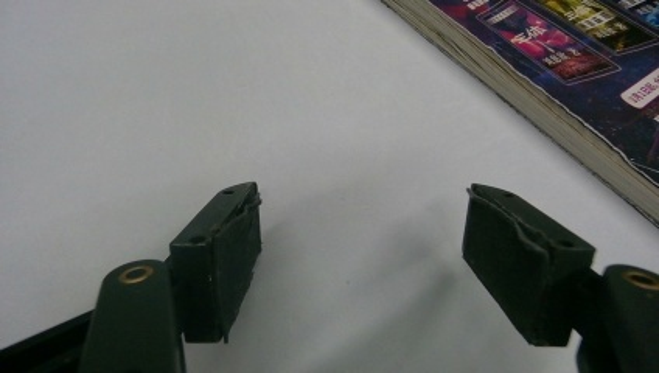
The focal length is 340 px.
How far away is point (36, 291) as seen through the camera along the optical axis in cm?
9.3

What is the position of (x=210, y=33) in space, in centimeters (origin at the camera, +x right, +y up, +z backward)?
(-5.6, 7.3, -15.9)

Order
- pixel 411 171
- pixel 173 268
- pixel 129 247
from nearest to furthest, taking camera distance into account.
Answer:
1. pixel 173 268
2. pixel 129 247
3. pixel 411 171

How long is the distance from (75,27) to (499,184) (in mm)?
195

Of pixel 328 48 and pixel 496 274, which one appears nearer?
pixel 496 274

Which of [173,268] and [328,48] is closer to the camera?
[173,268]

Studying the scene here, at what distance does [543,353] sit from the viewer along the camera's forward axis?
9.0 centimetres

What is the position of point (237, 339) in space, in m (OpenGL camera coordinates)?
(-0.025, -0.042, -0.092)

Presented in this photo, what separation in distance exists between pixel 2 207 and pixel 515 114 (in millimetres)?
194

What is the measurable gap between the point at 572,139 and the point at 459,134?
0.046 m

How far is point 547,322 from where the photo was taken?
0.063 meters

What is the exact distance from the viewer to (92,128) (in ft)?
0.406

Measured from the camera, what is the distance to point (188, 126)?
0.421 ft

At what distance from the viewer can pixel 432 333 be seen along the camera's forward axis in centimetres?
9.7

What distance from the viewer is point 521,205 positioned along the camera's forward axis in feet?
0.254

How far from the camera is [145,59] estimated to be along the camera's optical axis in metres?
0.145

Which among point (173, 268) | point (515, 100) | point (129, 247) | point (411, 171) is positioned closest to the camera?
point (173, 268)

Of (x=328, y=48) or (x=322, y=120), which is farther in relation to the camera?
(x=328, y=48)

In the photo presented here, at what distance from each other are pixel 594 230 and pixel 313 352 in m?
0.109

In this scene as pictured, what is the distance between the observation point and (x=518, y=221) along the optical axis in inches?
2.81

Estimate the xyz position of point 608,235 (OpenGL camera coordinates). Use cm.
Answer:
(10.1, -1.8, -12.1)

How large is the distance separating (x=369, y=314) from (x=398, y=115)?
0.082 meters

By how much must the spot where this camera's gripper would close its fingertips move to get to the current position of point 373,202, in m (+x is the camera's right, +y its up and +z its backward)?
(0.006, 0.002, -0.005)

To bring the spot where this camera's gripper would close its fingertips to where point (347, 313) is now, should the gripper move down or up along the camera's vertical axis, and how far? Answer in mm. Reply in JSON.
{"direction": "down", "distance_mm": 29}

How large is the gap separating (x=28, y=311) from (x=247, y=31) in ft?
0.447

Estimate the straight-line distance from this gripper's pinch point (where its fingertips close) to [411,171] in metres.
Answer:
0.028

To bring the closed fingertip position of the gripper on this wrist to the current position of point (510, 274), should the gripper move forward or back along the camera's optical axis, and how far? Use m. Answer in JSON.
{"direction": "back", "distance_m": 0.041}
